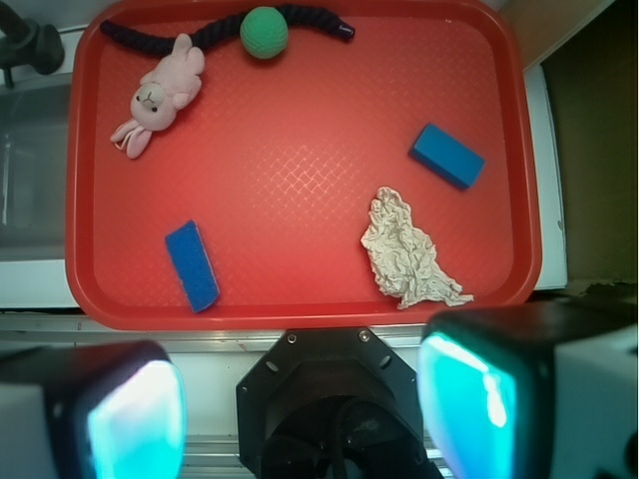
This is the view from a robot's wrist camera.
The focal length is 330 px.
### tray visible? Yes or no?
yes

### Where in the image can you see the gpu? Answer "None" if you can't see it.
None

### Find the paper and give the pixel. Answer "None" if you can't see it.
(407, 253)

